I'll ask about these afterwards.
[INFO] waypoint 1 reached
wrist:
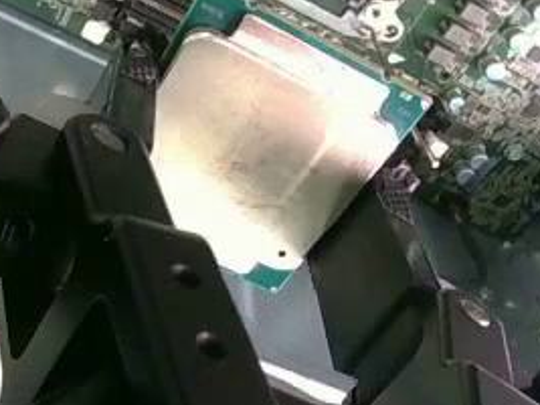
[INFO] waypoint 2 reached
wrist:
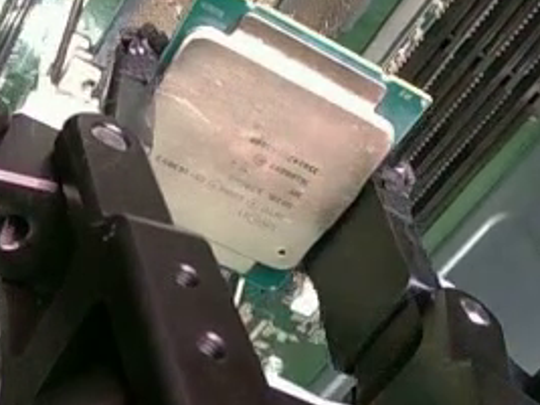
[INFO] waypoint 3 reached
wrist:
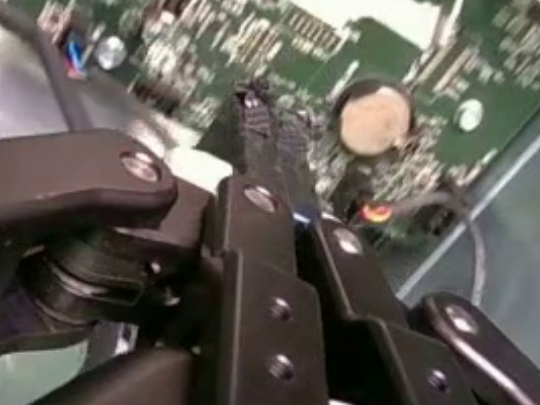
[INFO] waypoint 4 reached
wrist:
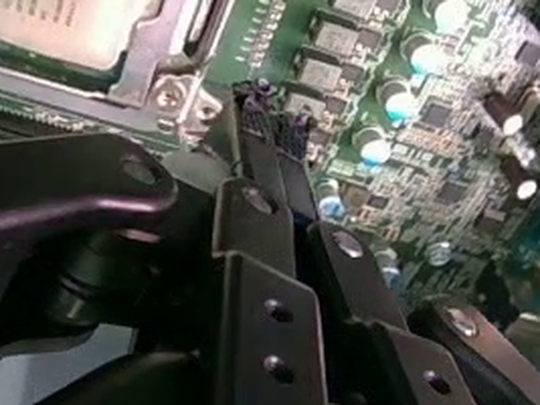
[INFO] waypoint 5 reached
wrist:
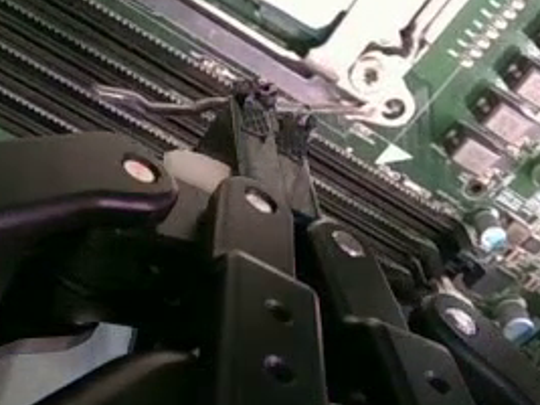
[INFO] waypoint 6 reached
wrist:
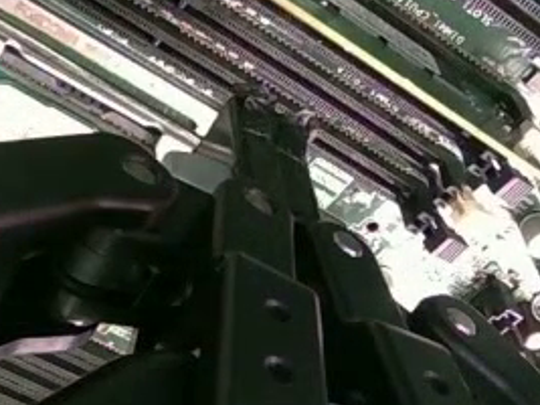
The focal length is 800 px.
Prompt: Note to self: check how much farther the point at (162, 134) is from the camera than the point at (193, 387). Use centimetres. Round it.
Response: 10 centimetres.

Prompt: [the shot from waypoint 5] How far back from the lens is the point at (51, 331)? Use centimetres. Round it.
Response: 11 centimetres.

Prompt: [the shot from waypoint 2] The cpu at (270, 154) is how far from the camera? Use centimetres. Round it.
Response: About 15 centimetres from the camera.

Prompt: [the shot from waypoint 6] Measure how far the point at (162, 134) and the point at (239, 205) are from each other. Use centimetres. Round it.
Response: The distance is about 7 centimetres.

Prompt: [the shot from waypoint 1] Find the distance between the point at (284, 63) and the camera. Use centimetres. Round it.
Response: Its depth is about 14 centimetres.

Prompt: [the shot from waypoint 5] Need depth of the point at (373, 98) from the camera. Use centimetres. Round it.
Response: Approximately 18 centimetres.

